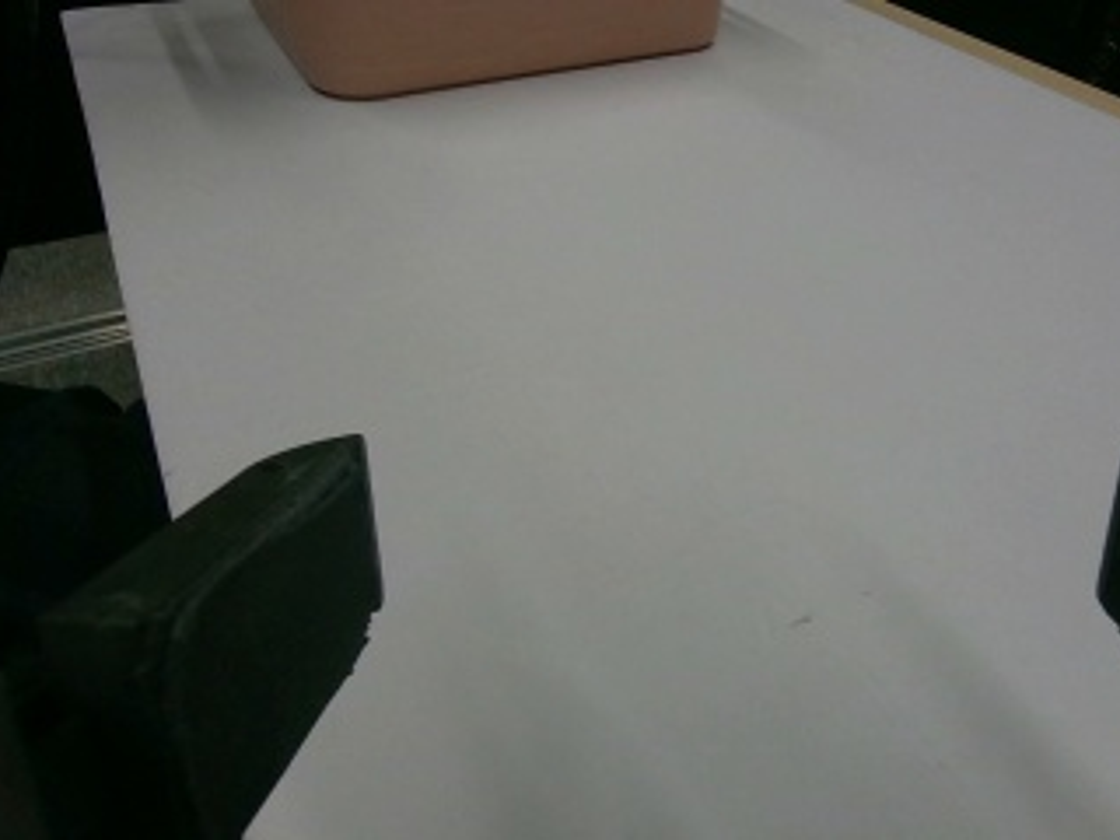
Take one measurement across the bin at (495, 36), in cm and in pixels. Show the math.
Physical size ≈ 23.1 cm
Opposite edges: (285, 50), (698, 50)
Size in the image = 698 − 285 = 413 px
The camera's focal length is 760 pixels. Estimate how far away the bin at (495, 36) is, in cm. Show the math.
Depth = focal length × physical size ÷ size in the image = 760 × 23.1 ÷ 413 = 42.5 cm
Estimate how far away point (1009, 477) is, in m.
0.222
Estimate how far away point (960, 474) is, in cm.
22.2
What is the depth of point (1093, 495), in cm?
22.0
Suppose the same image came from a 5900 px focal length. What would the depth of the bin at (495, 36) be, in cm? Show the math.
Depth = focal length × physical size ÷ size in the image = 5900 × 23.1 ÷ 413 = 330.0 cm
